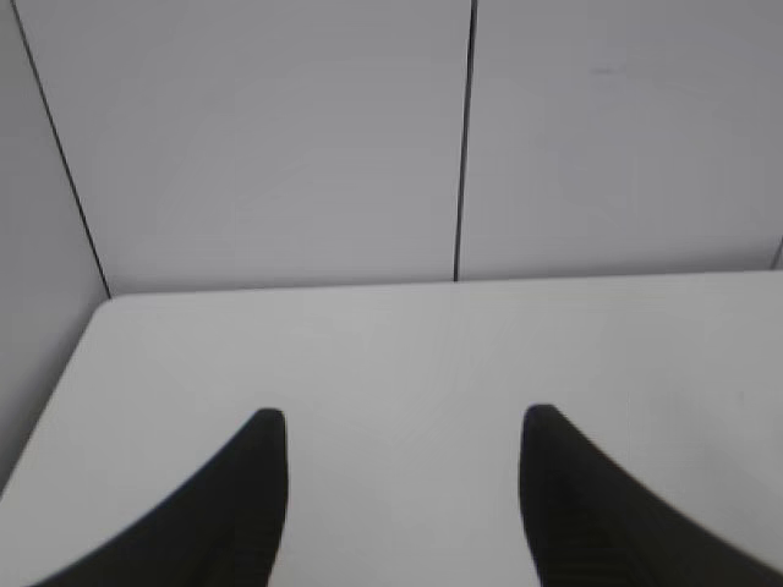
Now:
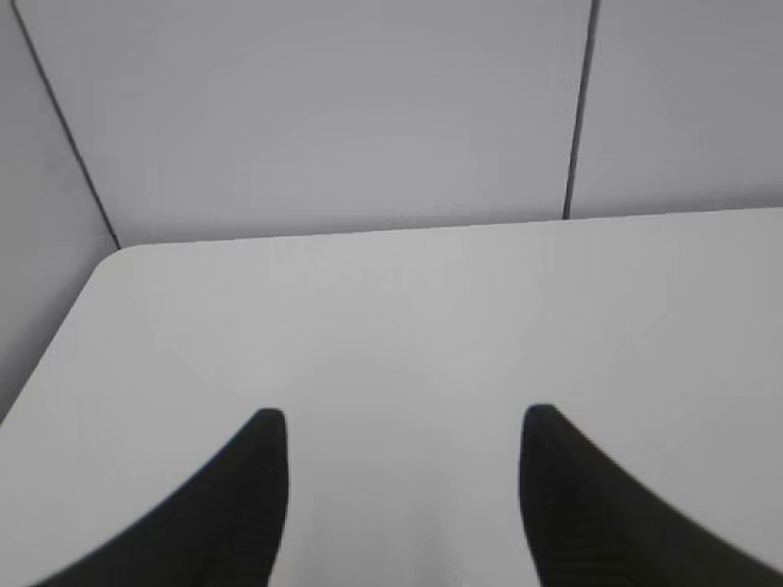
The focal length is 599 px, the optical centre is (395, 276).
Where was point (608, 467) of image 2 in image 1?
on the gripper
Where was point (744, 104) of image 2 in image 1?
[690, 233]
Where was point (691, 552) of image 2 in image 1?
on the gripper
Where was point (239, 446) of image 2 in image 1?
on the gripper
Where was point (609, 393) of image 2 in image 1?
hidden
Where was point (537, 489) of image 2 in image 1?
on the gripper
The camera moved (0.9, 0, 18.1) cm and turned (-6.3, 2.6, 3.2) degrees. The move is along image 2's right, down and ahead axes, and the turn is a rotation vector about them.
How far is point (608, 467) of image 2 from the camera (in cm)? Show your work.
In image 1: it moves with the camera, so can't triangulate
Depth by eye ≈ 9.2 cm
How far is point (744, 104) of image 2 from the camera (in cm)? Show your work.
In image 1: (690, 233)
Lens distortion: small
Corrected for the turn = (690, 233) rotated by (6.3, -2.6, -3.2) degrees = (657, 152)
Disparity in x = 657 - 744 = -87 px
Pixels from centre = 657 - 395 = 262 px
Depth = (focal length · move right - pixels from centre · move ahead) / disparity = (599 · 0.9 - 262 · 18.1) / (-87) = (539.1 - 4742.2) / (-87) = -4203.1 / (-87) = 48.3 cm
